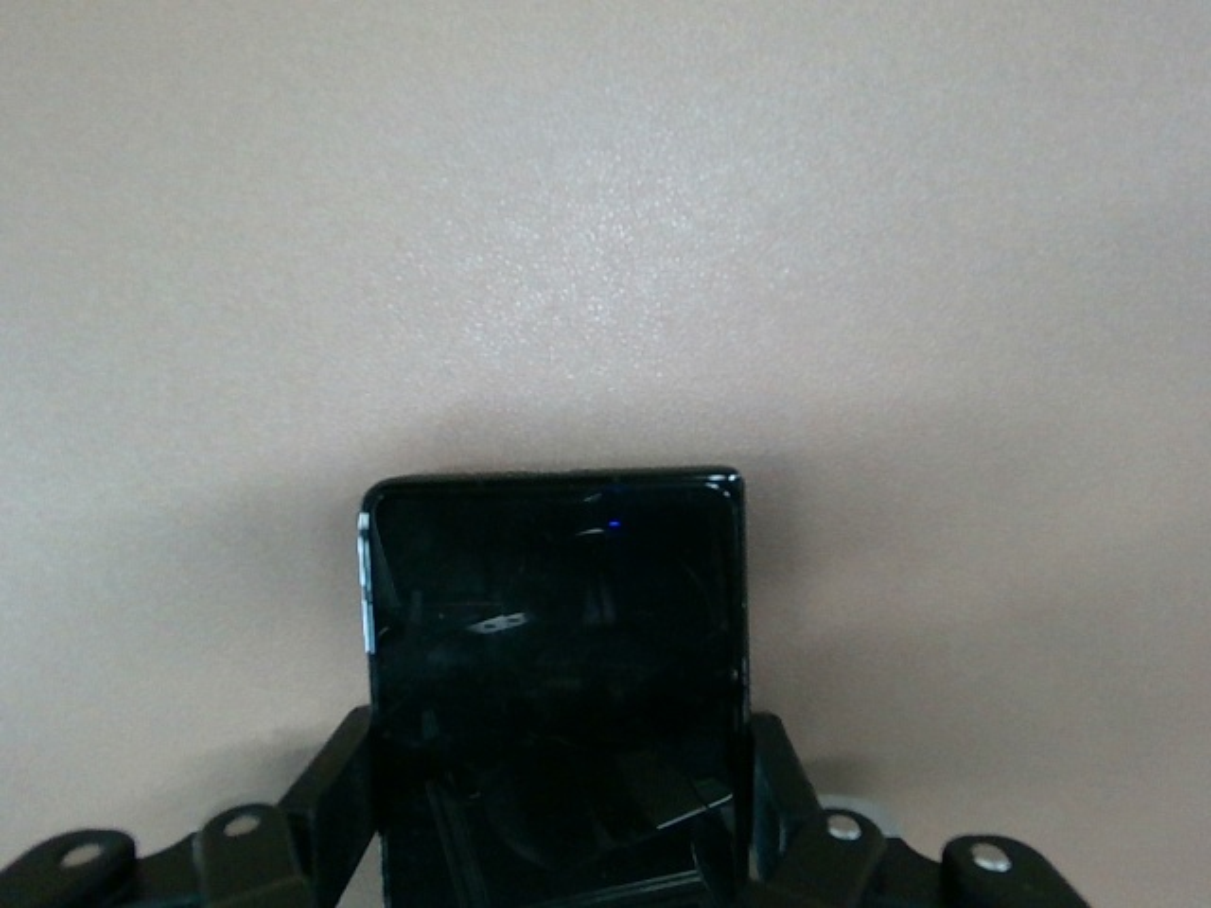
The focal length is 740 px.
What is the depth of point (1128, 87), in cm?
13.7
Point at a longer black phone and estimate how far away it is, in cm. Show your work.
Location: (557, 634)
Opposite edges: (373, 695), (746, 685)
Apparent size = √((746 − 373)² + (695 − 685)²) = 373 px
Real size ≈ 6.9 cm
Distance from the camera = focal length × real size ÷ apparent size = 740 × 6.9 ÷ 373 = 13.7 cm
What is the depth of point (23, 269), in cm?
13.8
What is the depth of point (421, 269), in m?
0.139
